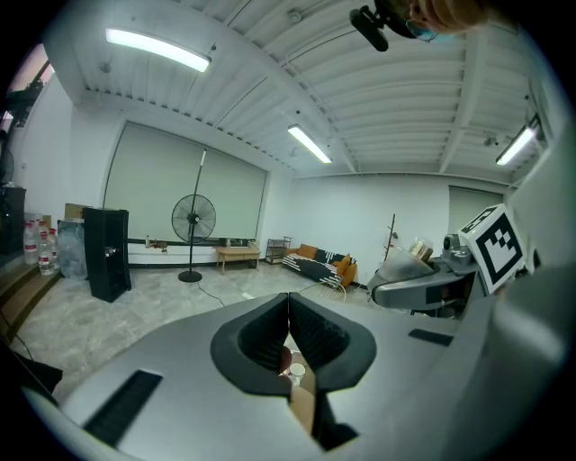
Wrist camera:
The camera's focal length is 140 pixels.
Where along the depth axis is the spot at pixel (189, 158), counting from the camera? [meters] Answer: 2.30 m
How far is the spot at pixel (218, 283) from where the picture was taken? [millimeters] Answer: 2170 mm
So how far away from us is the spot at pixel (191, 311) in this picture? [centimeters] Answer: 131 cm
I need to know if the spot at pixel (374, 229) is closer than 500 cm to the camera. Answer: Yep
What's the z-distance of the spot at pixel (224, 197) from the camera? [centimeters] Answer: 304 cm
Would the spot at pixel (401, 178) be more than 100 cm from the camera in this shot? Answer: Yep
